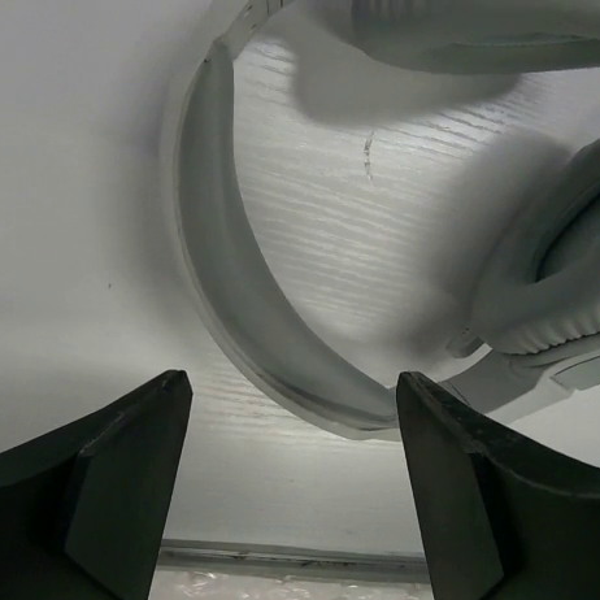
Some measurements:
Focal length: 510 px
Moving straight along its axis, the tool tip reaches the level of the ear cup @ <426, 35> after 8.0 centimeters.
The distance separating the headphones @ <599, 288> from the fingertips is 10.2 centimeters.
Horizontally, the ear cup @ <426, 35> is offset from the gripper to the right.
